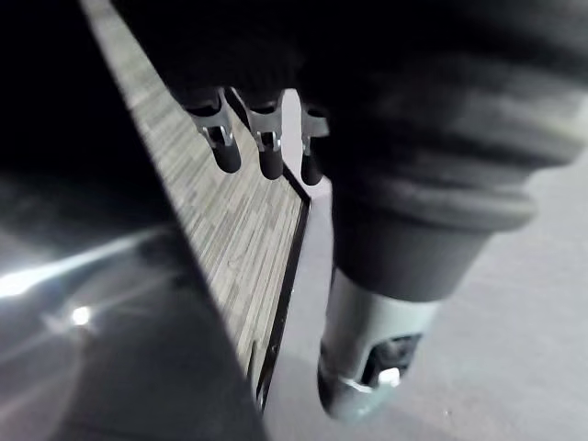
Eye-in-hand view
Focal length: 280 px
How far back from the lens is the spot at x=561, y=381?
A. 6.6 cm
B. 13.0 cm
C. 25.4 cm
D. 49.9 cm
D.

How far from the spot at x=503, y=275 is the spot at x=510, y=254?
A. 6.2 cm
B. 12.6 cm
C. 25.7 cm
A.

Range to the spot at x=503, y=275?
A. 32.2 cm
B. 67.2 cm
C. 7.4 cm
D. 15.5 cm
B.

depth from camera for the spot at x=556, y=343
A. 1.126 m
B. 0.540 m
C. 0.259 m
B.

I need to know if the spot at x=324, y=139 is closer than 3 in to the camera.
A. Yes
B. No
A.

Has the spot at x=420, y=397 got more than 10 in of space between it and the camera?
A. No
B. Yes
B.

